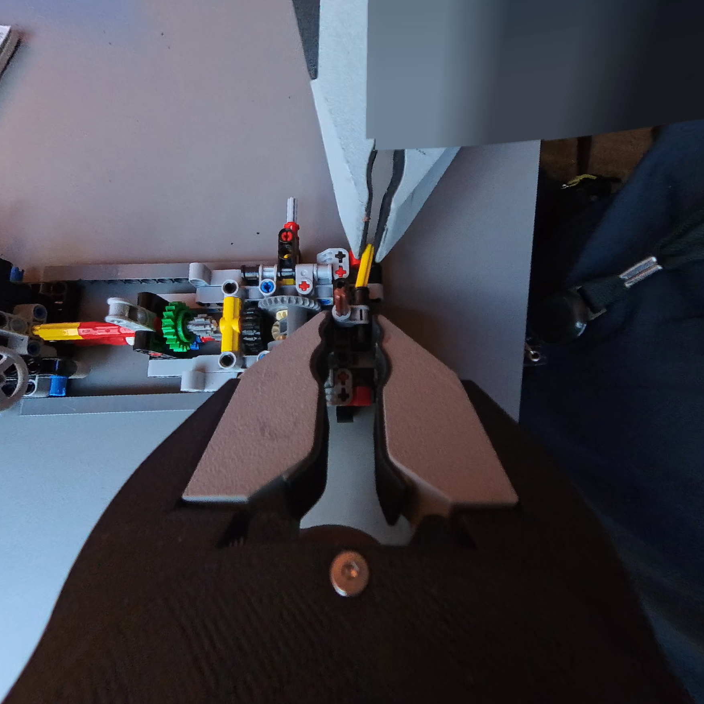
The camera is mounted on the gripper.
Which is farther away in this picture, the grey crown gear at (x=289, y=304) or the spot at (x=633, y=688)?
A. the spot at (x=633, y=688)
B. the grey crown gear at (x=289, y=304)
Answer: B. the grey crown gear at (x=289, y=304)
I'm trying to figure out if the spot at (x=219, y=208) or the grey connector at (x=354, y=314) is closer to the camera. Which?
A. the grey connector at (x=354, y=314)
B. the spot at (x=219, y=208)
Answer: A. the grey connector at (x=354, y=314)
Which has the lower depth value, the spot at (x=38, y=409) or the spot at (x=37, y=221)?
A. the spot at (x=38, y=409)
B. the spot at (x=37, y=221)
Answer: A. the spot at (x=38, y=409)
